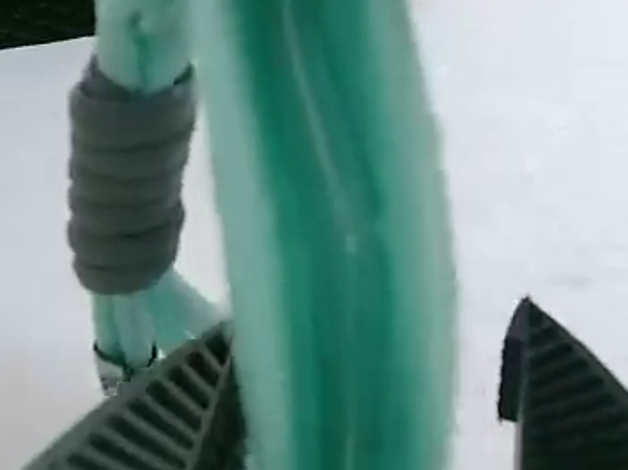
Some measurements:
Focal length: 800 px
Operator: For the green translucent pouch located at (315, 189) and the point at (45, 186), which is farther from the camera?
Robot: The point at (45, 186) is the farther one.
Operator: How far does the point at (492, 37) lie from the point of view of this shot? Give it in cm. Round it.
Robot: Estimated at 45 centimeters.
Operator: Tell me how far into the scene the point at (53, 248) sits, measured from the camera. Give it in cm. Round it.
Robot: The depth is 34 centimeters.
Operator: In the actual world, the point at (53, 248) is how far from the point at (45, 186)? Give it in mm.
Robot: Best guess: 43 millimeters.
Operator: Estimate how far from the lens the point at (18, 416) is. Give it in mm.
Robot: Approximately 280 millimeters.
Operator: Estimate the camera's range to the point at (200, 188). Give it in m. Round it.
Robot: The point at (200, 188) sits about 0.36 meters away.
